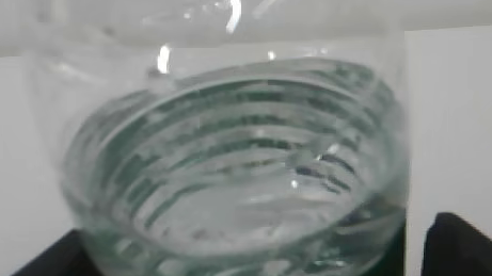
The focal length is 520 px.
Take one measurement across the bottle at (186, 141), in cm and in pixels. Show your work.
Actual size ≈ 18.6 cm
Edges: (47, 141), (407, 141)
Size in the image = 407 − 47 = 360 px
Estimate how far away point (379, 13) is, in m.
0.35
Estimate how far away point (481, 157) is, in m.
0.23
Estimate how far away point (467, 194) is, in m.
0.21
